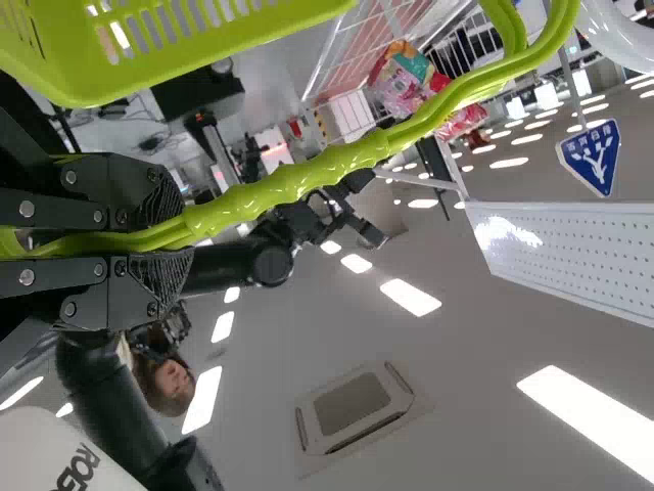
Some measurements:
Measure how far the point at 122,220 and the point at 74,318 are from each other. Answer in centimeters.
3.9 centimeters.
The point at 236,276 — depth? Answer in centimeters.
59.7 centimeters.
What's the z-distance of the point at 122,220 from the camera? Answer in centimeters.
15.2 centimeters.
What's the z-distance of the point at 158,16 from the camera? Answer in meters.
0.275 meters.
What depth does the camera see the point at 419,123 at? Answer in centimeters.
17.2 centimeters.
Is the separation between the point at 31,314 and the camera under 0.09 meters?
No.
